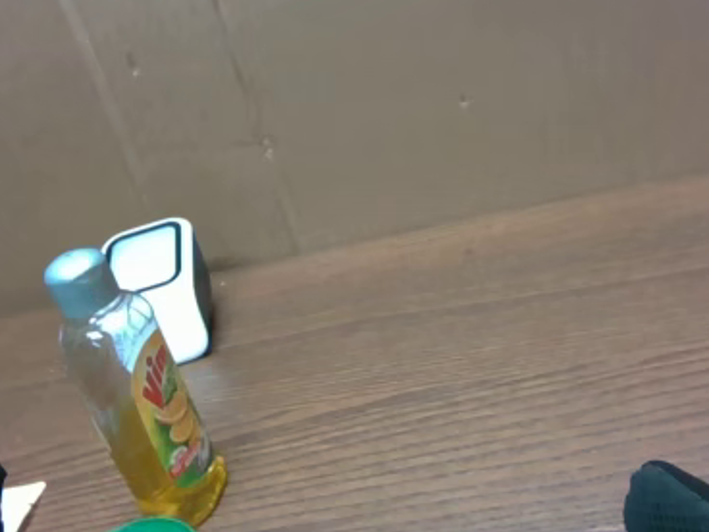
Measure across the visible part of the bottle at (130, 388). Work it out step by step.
True span ≈ 4.8 cm
Edge pixels: (89, 409), (176, 367)
Span in pixels = √((176 - 89)² + (409 - 367)²) = 97 px
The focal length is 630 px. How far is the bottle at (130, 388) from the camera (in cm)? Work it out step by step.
Depth = focal length · true span / span in pixels = 630 · 4.8 / 97 = 31.2 cm
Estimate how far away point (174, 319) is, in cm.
50.7
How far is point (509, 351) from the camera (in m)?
0.416
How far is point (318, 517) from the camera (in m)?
0.335
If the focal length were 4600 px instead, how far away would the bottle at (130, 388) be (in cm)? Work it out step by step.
Depth = focal length · true span / span in pixels = 4600 · 4.8 / 97 = 227.6 cm
